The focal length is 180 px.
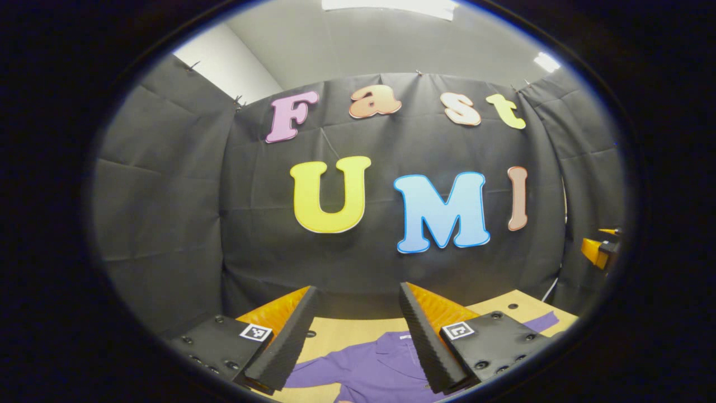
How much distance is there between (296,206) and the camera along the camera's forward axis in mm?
774

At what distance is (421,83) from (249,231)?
1329 mm

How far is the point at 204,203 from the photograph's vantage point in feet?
2.438

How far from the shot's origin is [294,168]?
0.811 meters

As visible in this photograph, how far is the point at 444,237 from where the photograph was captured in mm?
627

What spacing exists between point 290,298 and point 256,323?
46mm

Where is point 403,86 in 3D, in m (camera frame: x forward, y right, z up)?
(0.775, 0.254, 0.760)

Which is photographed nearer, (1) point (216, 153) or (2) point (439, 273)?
(2) point (439, 273)

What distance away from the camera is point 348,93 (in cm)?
83.7

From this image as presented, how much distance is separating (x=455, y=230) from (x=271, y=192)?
0.855 metres

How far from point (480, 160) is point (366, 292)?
0.818 metres

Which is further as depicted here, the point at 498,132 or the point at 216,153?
the point at 216,153

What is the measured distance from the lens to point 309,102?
876 millimetres

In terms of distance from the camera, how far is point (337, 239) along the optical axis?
711 mm

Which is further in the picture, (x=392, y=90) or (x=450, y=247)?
(x=392, y=90)

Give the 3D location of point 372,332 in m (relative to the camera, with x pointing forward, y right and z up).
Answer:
(0.545, 0.056, -0.579)

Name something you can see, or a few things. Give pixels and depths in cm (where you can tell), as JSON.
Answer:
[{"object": "table", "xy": [358, 331], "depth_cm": 56.4}, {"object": "black cloth wall", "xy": [168, 184]}, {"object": "purple shirt", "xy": [368, 370]}]

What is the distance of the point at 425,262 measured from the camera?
640 millimetres
